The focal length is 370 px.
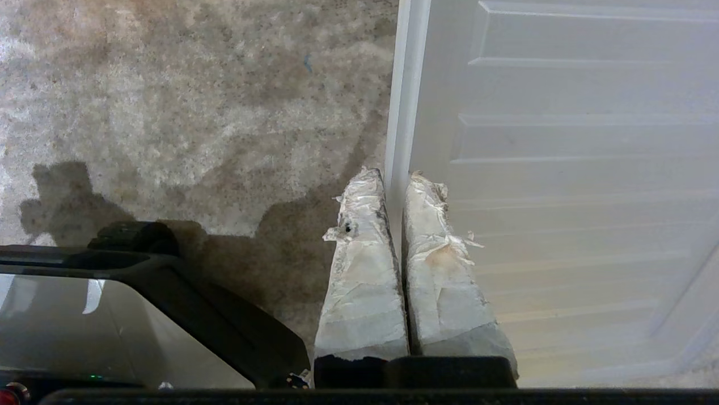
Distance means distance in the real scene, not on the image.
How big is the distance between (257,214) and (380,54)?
295 millimetres

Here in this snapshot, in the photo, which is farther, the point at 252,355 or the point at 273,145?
the point at 273,145

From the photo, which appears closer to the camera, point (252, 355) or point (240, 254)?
point (252, 355)

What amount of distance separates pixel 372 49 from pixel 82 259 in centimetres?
42.6

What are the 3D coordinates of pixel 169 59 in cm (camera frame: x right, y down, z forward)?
(-27.8, -20.8, 53.2)

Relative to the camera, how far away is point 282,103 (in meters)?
0.532

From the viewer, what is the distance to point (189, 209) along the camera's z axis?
557mm

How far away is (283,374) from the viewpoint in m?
0.380

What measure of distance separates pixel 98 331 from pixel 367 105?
406 mm

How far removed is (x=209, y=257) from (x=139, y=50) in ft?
1.057

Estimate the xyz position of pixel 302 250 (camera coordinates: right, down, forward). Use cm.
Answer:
(-8.7, 7.4, 55.7)

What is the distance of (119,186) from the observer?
557mm

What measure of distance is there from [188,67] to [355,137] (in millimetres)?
265

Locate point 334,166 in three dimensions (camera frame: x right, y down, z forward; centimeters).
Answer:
(-3.7, -5.3, 53.9)

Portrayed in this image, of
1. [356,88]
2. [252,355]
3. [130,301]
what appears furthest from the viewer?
[356,88]

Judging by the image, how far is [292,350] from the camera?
18.96 inches

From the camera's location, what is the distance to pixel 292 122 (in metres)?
0.534

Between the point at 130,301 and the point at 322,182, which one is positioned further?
the point at 322,182

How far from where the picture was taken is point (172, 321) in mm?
311

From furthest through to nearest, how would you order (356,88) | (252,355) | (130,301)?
(356,88) > (252,355) > (130,301)

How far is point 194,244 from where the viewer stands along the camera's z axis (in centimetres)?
56.4

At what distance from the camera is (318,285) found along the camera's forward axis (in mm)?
564

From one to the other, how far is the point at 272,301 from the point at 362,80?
360 millimetres
